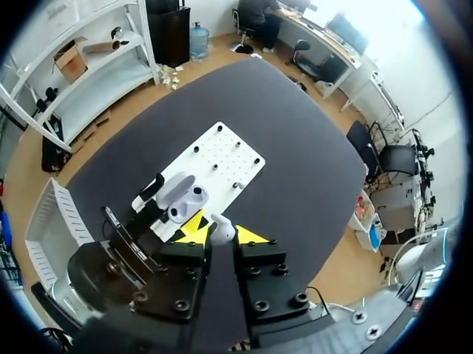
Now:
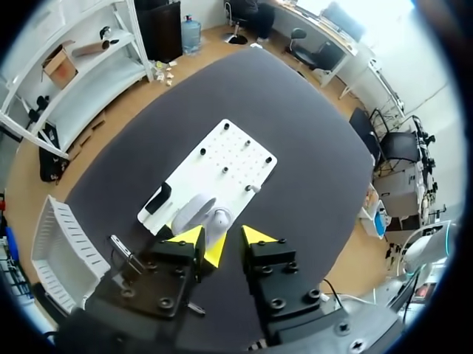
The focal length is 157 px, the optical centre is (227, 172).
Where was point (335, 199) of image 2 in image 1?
[323, 204]
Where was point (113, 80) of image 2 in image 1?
[120, 80]
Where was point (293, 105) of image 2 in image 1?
[285, 113]
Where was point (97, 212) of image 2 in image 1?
[95, 198]
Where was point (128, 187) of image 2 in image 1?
[126, 177]
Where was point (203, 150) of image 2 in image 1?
[197, 148]
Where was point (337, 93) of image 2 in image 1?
[338, 105]
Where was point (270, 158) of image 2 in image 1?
[258, 159]
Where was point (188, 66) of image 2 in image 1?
[194, 71]
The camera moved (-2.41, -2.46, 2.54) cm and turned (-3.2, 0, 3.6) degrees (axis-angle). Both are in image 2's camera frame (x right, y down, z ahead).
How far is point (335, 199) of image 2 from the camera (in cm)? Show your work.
In image 1: (323, 204)
Lens distortion: too large to triangulate
Depth ≈ 35.9 cm
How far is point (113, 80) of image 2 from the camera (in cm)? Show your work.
In image 1: (120, 80)
Lens distortion: too large to triangulate
Depth ≈ 98.5 cm
